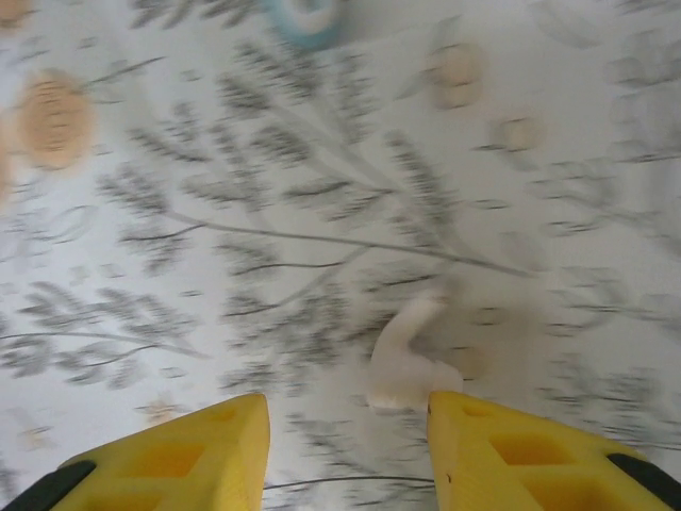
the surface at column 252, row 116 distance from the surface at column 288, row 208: 0.025 m
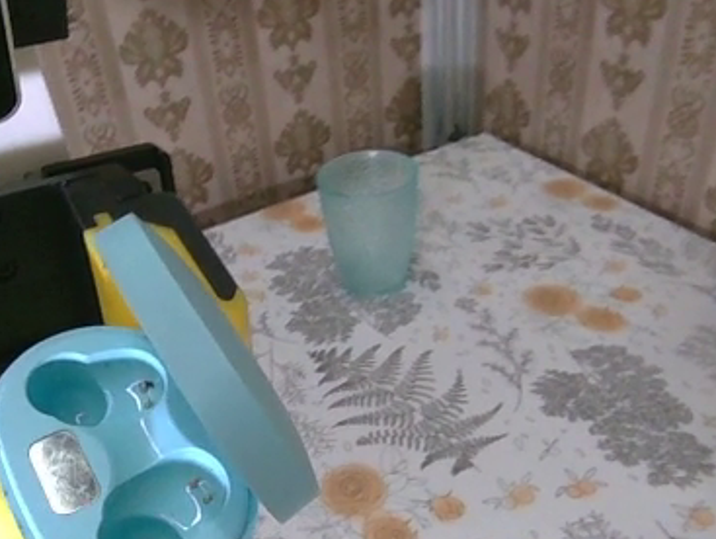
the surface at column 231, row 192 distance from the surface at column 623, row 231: 0.395 m
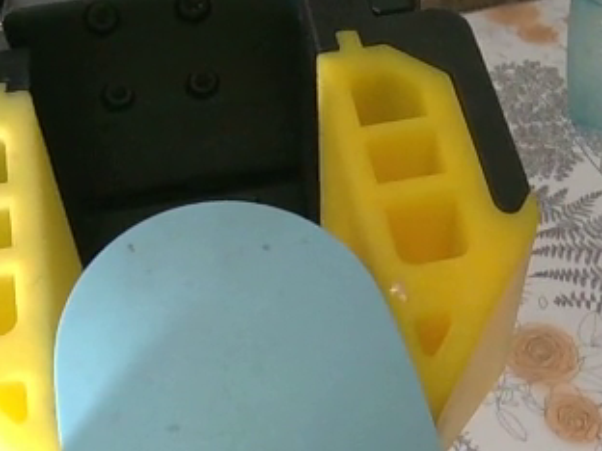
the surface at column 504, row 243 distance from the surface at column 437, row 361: 0.020 m
